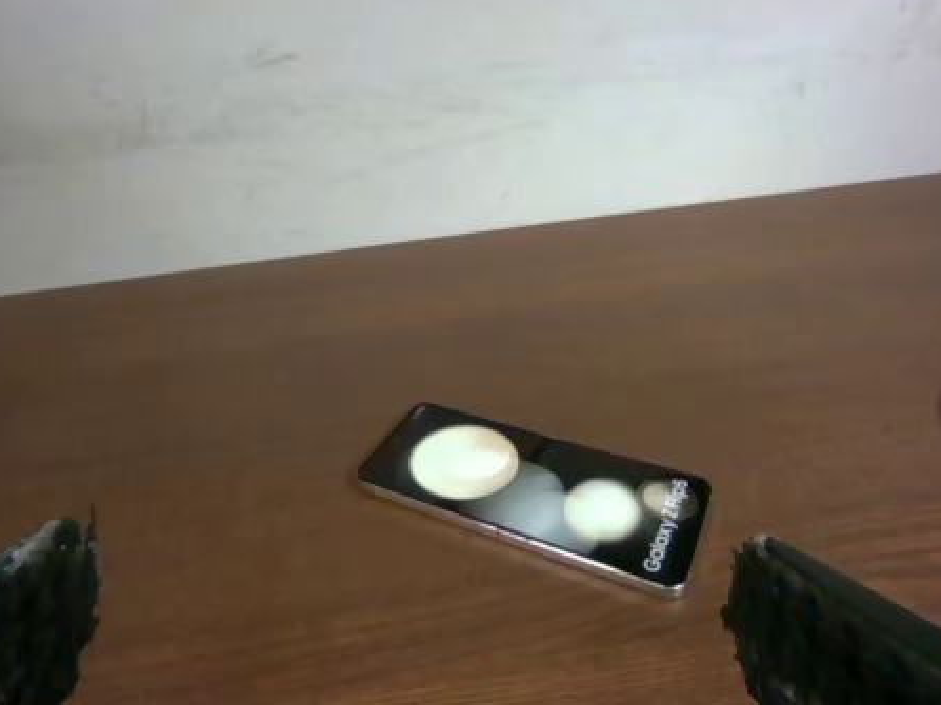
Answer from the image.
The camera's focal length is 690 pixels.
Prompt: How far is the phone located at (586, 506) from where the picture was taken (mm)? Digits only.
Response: 322

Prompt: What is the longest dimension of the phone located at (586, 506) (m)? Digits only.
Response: 0.166

